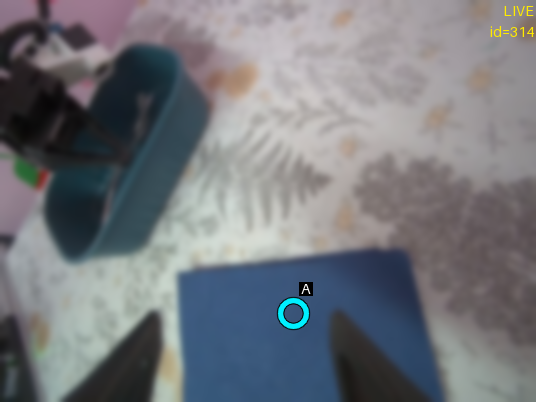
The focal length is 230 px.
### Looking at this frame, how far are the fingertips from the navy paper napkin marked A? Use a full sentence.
Right now, the navy paper napkin marked A is 0.100 m from the gripper tips.

